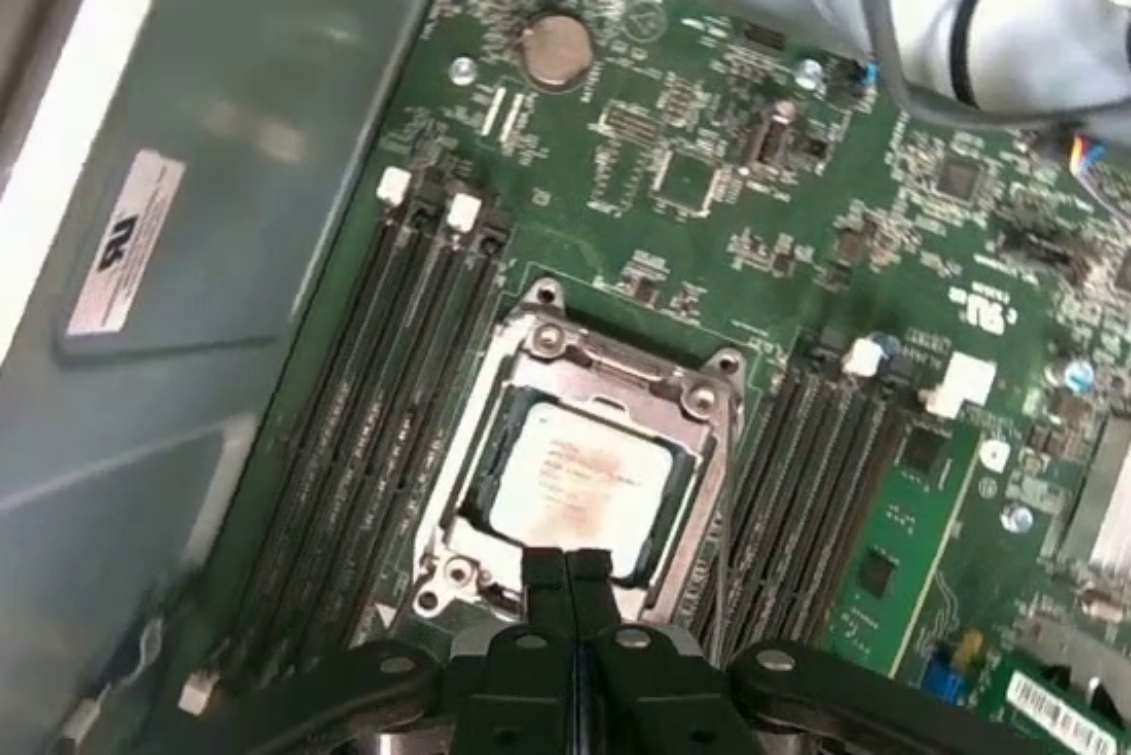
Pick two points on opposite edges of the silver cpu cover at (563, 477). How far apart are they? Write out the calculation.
True size: about 7.8 cm
Endpoints: (453, 435), (708, 534)
Apparent size = sqrt((708 - 453)^2 + (534 - 435)^2) = 274 px
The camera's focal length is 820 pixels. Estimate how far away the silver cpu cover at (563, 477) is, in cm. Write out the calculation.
Depth = focal length * true size / apparent size = 820 * 7.8 / 274 = 23.3 cm
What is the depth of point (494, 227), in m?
0.22
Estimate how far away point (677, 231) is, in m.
0.24
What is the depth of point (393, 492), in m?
0.23
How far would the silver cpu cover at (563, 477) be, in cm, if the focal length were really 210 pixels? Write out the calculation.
Depth = focal length * true size / apparent size = 210 * 7.8 / 274 = 6.0 cm
